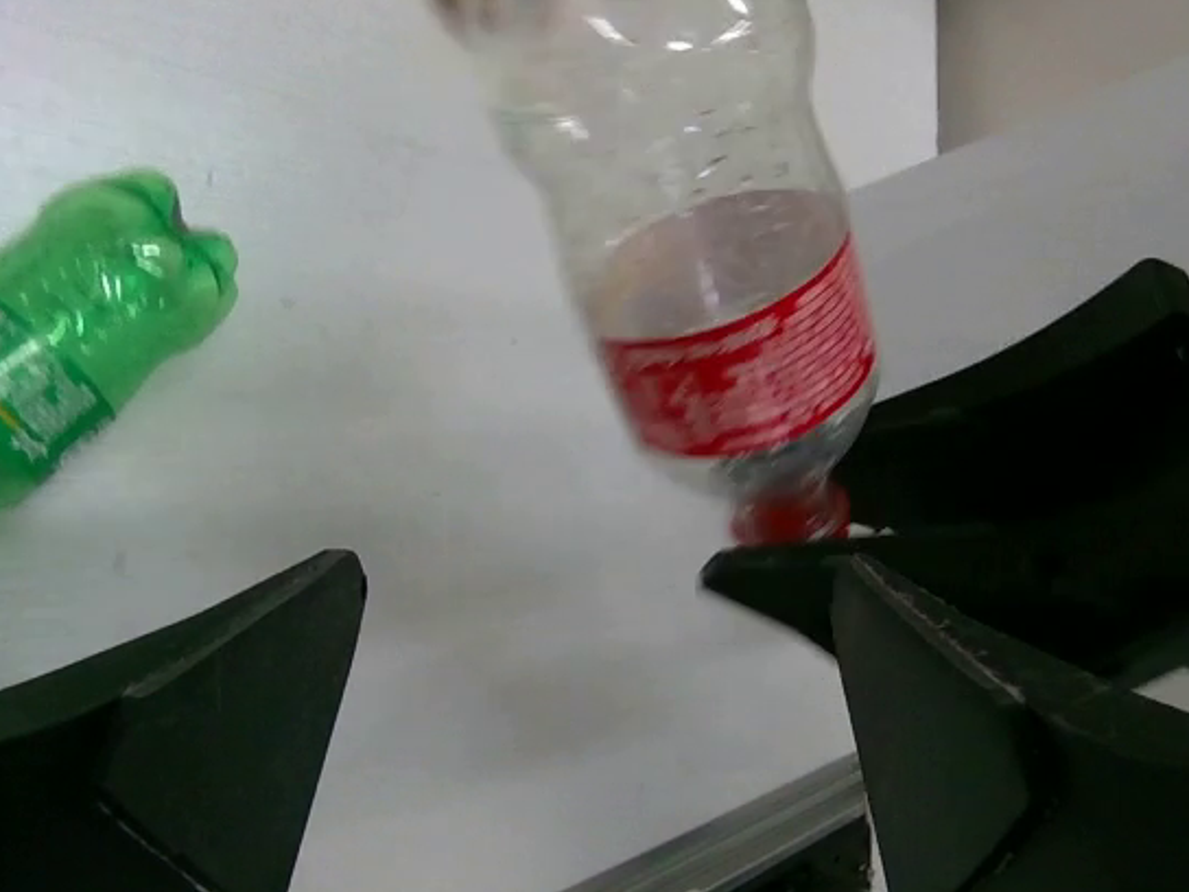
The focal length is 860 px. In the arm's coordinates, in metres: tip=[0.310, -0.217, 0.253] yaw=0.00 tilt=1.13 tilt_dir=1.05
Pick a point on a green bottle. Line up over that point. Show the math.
Green bottle: at (60, 320)
Going straight down, the gripper lands at: (147, 527)
Gap right in the image: about -0.042 m
Gap up in the image: about 0.063 m
Image right, in the arm's axes = (cos(yaw), sin(yaw)) = (cos(0.00), sin(0.00)) = (1.000, 0.000)
Image up, in the arm's axes = (-sin(yaw), cos(yaw)) = (0.000, 1.000)
Move = gap right * image right + gap up * image up = -0.042 * (1.000, 0.000) + 0.063 * (0.000, 1.000) = (-0.042, 0.063) m
Target = tip + move = (0.310, -0.217) + (-0.042, 0.063) = (0.268, -0.154) m
Length of the move = sqrt((-0.042)^2 + 0.063^2) = 0.076 m
Lined up before moving (within 0.02 m)? 0.076 >= 0.02, so no
